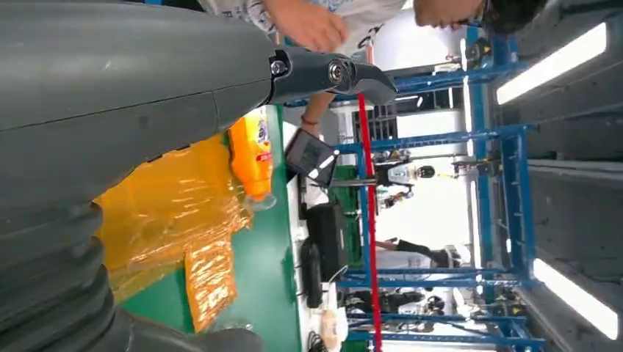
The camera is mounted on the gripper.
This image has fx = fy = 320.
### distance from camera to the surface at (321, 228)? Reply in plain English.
102.6 cm or so.

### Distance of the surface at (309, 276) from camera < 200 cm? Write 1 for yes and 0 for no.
1

